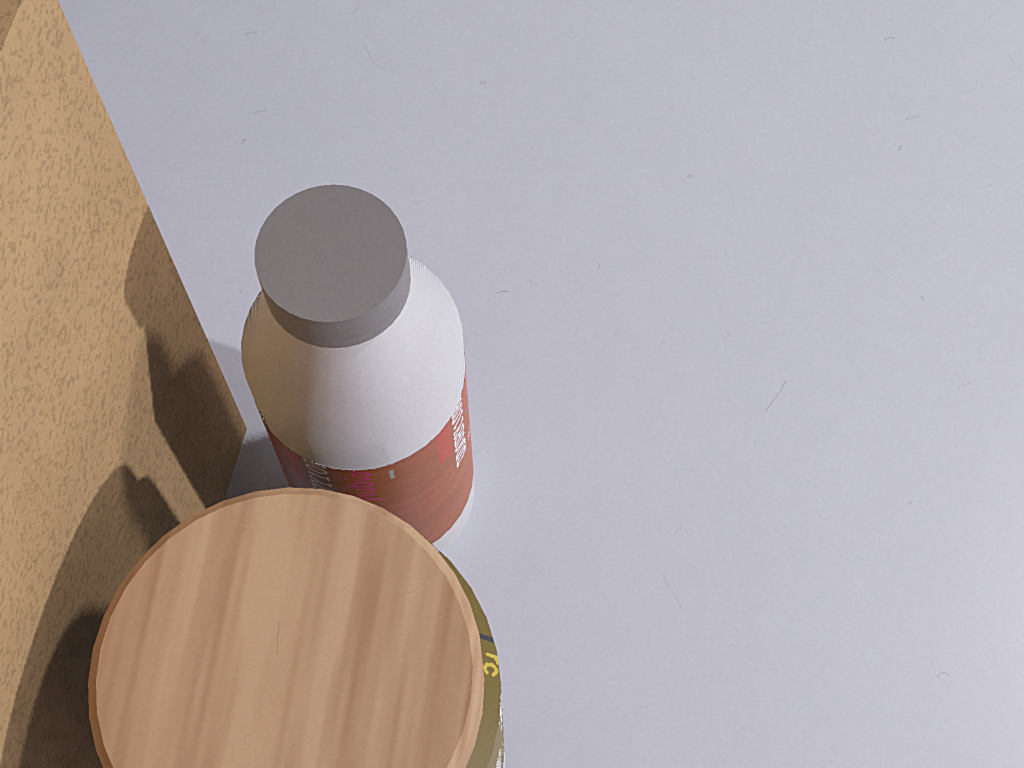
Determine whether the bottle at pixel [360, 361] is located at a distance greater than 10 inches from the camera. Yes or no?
Yes.
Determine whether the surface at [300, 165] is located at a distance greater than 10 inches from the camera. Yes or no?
Yes.
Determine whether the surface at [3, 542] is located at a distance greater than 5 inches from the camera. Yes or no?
Yes.
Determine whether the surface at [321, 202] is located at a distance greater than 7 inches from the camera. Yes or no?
Yes.
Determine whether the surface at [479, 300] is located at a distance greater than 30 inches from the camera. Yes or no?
No.
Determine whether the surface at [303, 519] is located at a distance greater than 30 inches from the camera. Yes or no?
No.
